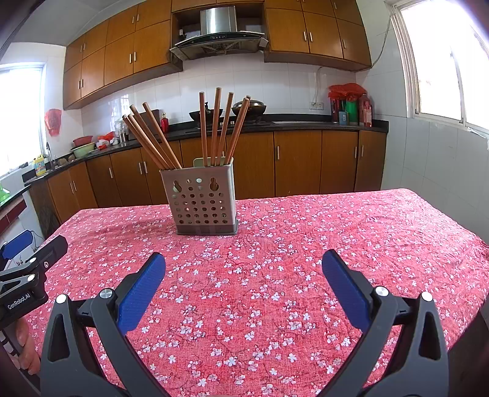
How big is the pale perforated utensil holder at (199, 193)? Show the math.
Real span ≈ 15.3 cm
Edge pixels: (195, 158), (202, 235)
Apparent span = sqrt((202 - 195)^2 + (235 - 158)^2) = 77 px
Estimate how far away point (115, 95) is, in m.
1.65
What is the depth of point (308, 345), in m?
0.15
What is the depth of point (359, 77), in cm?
153.3
